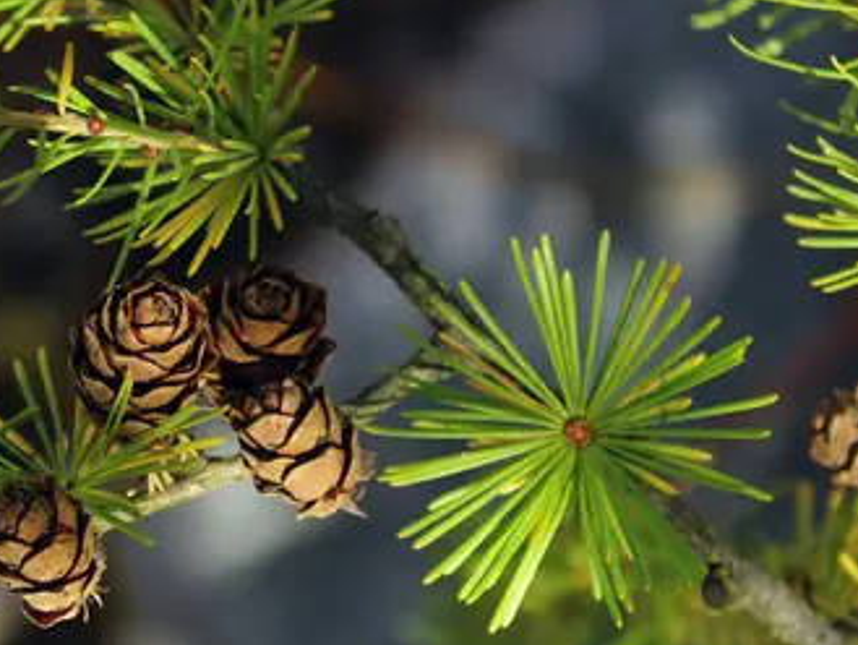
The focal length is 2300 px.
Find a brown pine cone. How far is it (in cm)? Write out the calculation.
Pixel: (142, 351)
Edge pixels: (103, 416), (181, 288)
Size in pixels = sqrt((181 - 103)^2 + (416 - 288)^2) = 150 px
Actual size: about 1.6 cm
Distance from the camera = focal length * actual size / size in pixels = 2300 * 1.6 / 150 = 24.5 cm
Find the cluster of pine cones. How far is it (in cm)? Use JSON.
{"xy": [168, 372], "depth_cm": 25.1}
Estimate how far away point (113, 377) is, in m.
0.25
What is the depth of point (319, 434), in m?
0.24
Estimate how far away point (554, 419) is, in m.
0.24
